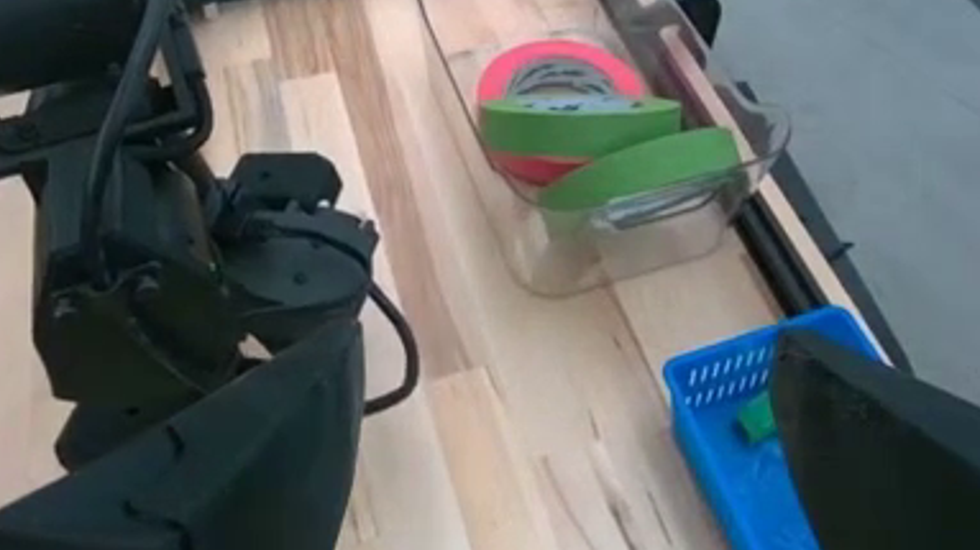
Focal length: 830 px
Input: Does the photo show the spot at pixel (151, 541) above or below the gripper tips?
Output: below
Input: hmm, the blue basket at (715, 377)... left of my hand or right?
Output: right
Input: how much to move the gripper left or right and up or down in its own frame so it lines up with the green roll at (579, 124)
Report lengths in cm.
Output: right 3.6 centimetres, then down 5.7 centimetres
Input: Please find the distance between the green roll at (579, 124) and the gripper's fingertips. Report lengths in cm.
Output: about 35.5 centimetres
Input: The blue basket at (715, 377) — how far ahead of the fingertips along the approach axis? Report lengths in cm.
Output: about 29.9 centimetres
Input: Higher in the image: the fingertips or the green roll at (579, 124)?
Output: the green roll at (579, 124)
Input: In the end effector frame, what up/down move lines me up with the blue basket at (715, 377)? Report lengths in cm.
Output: down 18.7 centimetres
